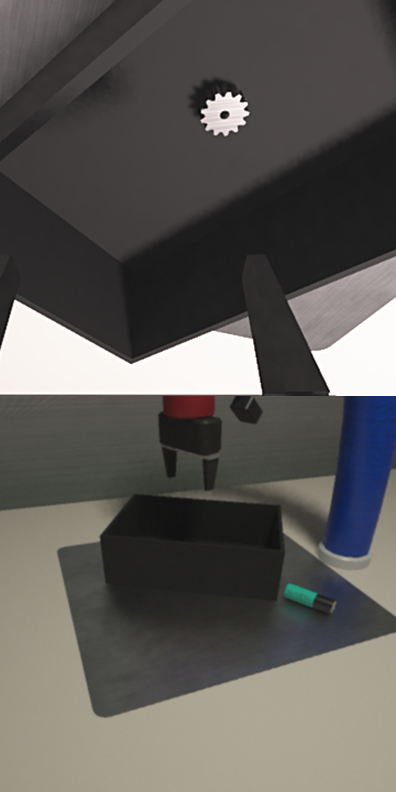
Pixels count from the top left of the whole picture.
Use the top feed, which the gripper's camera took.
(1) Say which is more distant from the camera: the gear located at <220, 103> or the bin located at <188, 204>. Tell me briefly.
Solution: Farther: the bin
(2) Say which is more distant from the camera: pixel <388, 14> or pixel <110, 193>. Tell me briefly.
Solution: Farther: pixel <110, 193>
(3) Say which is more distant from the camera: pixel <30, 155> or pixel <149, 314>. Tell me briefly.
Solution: Farther: pixel <149, 314>
